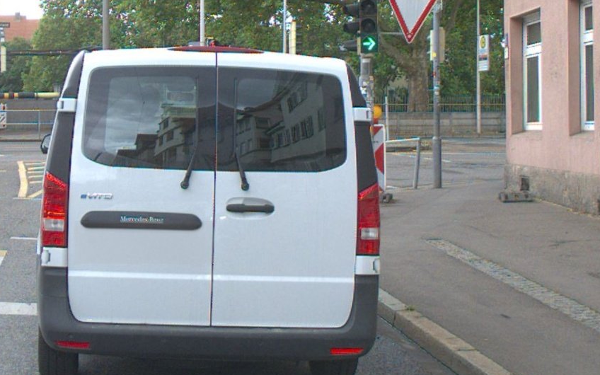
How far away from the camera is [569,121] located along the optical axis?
1694 centimetres

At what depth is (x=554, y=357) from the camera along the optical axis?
732 centimetres

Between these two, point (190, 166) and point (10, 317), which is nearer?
point (190, 166)

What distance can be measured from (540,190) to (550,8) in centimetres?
268

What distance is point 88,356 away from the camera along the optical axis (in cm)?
571

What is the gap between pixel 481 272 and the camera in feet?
36.0

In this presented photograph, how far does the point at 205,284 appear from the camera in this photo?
5821 mm

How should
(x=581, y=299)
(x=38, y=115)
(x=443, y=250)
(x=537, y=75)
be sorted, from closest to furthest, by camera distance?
(x=581, y=299), (x=443, y=250), (x=537, y=75), (x=38, y=115)

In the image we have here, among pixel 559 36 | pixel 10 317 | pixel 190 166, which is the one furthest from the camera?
pixel 559 36

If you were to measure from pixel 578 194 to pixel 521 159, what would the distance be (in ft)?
9.39

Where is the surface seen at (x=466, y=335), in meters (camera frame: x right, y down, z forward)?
(1.09, 0.93, 7.84)

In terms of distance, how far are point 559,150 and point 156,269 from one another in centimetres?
1255

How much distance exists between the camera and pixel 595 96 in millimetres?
16420

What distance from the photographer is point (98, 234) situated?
5740mm

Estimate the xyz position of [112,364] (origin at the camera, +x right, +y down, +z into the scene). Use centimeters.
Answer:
(-94, 84, 570)

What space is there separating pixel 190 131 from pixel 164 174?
0.25m

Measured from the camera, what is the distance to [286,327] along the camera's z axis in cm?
594

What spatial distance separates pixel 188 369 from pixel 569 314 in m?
4.06

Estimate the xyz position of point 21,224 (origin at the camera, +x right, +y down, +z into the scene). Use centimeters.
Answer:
(-351, 46, 1422)

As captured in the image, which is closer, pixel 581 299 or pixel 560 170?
pixel 581 299

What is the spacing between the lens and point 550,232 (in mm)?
14061

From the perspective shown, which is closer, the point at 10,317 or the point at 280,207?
the point at 280,207

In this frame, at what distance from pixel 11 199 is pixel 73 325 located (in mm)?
12175
